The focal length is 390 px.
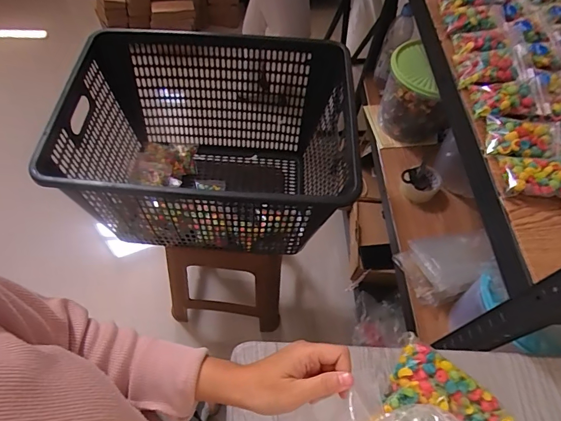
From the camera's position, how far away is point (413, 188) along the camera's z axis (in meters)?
1.046

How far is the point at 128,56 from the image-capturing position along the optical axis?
0.870m

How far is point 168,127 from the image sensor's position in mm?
1049

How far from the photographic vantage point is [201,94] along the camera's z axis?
0.979 m

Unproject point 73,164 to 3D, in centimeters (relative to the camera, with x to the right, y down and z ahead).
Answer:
(-41.7, -9.1, 75.0)

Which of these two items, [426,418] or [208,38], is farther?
[208,38]

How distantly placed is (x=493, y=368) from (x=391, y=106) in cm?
73.2

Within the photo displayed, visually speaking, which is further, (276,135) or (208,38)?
(276,135)

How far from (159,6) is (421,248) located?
5.783ft

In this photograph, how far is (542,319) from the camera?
0.531 metres

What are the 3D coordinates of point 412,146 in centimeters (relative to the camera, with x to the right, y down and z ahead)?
(37.0, -18.0, 116.1)

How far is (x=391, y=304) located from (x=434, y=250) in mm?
387

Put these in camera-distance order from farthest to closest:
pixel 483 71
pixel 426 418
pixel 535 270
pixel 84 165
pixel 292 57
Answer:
pixel 292 57
pixel 84 165
pixel 483 71
pixel 535 270
pixel 426 418

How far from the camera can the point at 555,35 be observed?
78.8cm

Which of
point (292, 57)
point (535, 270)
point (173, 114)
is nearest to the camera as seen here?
point (535, 270)

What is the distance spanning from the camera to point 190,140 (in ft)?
3.511

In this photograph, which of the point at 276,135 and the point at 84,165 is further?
the point at 276,135

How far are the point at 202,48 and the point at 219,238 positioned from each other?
0.429m

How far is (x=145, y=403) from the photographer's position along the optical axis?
0.339m

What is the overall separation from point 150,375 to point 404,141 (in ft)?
3.289

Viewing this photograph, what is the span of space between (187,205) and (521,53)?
2.106 ft

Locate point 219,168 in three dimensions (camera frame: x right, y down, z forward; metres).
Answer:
(-0.173, -0.115, 1.066)

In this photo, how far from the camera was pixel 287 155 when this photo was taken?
109.2 cm
